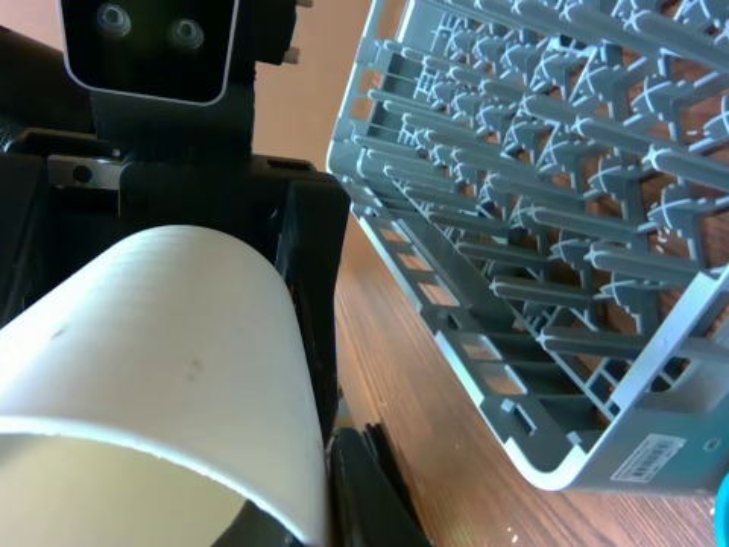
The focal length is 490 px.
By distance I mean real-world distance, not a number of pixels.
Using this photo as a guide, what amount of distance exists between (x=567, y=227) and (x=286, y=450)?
0.282 metres

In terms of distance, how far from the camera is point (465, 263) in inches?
18.51

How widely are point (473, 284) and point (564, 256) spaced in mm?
93

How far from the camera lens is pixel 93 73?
12.8cm

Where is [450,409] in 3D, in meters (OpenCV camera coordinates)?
(0.084, 0.135, 0.497)

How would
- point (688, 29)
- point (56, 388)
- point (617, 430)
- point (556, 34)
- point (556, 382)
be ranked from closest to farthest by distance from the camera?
1. point (56, 388)
2. point (617, 430)
3. point (688, 29)
4. point (556, 382)
5. point (556, 34)

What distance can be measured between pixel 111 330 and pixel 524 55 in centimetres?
45.3

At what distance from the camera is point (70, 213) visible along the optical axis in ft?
0.482

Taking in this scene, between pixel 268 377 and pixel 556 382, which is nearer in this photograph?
pixel 268 377

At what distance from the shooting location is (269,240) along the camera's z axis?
6.23 inches

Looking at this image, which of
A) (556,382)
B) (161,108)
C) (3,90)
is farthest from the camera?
(556,382)

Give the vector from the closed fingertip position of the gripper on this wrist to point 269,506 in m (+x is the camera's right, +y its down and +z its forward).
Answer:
(-0.004, -0.006, -0.035)

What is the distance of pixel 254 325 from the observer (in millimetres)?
88

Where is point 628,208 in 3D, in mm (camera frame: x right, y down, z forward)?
(169, -42, 332)

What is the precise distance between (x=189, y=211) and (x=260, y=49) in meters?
0.052

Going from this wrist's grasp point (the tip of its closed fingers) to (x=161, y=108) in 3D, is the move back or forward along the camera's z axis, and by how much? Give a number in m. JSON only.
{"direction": "forward", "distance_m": 0.043}

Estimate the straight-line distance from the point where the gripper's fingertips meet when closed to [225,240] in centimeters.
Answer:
5.4

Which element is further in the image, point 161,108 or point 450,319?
point 450,319

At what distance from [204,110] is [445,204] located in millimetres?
368

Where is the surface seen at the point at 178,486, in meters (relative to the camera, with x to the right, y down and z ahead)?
(-0.041, 0.047, 0.105)

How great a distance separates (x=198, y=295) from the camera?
0.278 feet

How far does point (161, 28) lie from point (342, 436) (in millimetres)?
112

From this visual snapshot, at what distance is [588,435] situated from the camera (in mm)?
239

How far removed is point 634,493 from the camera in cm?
26.0

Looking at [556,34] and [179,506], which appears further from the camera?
[556,34]

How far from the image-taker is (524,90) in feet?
1.395

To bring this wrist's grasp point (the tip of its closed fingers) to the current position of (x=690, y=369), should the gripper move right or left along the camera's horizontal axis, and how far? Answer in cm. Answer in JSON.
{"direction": "right", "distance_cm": 15.0}
